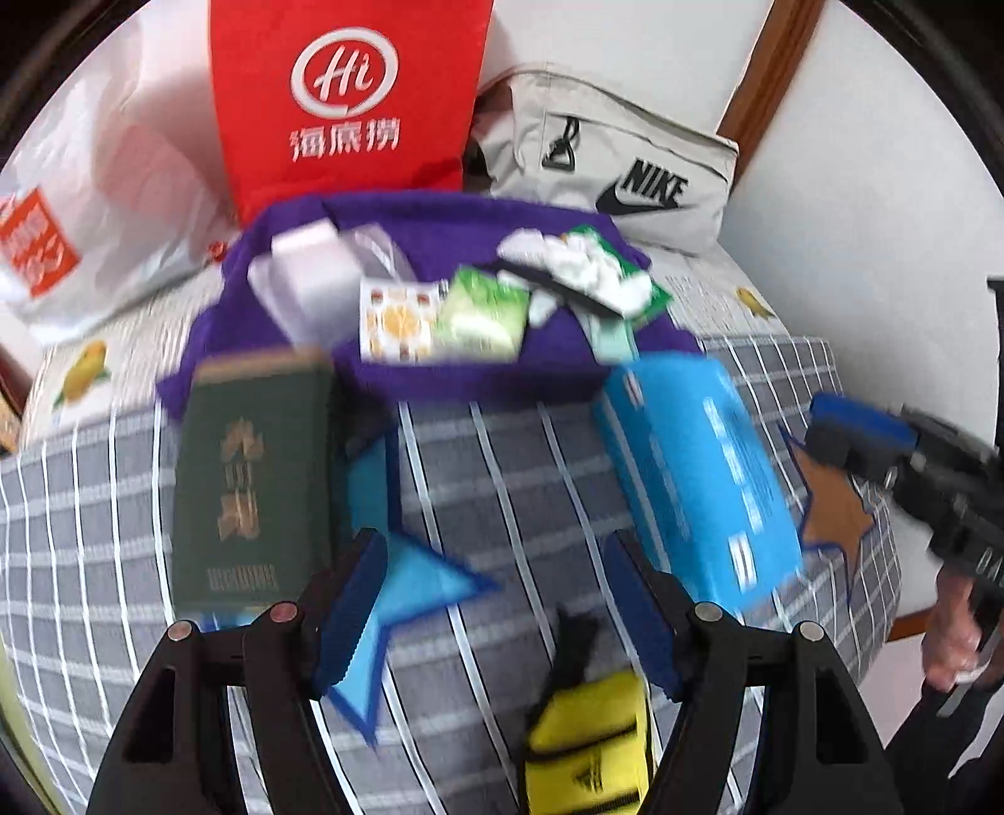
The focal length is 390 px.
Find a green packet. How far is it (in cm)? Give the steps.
Location: (482, 312)
Edge pixels: (442, 304), (523, 334)
Size in the image = sqrt((523 - 442)^2 + (334 - 304)^2) = 86 px
Physical size ≈ 5.6 cm
Distance = focal length * physical size / size in the image = 390 * 5.6 / 86 = 25.4 cm
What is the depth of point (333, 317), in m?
0.230
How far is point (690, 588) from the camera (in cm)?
17.1
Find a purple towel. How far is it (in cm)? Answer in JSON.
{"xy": [444, 230], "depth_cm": 31.7}
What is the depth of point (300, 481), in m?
0.138
